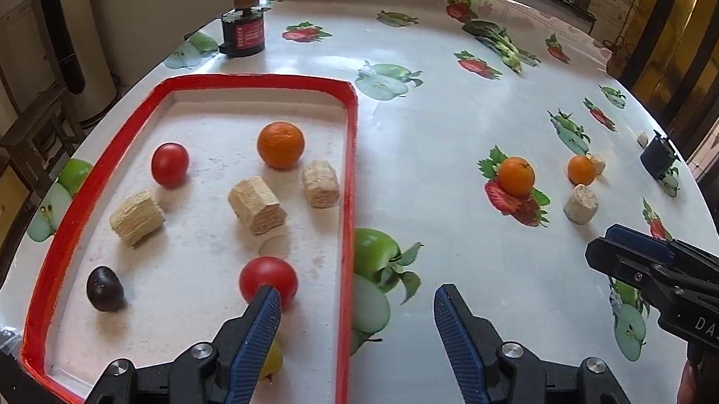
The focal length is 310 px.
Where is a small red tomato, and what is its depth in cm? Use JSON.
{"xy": [271, 271], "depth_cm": 15.7}
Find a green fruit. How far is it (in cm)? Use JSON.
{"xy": [370, 305], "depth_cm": 18.4}
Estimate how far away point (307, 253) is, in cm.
19.5
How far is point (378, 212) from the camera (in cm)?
22.6
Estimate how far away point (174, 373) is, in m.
0.061
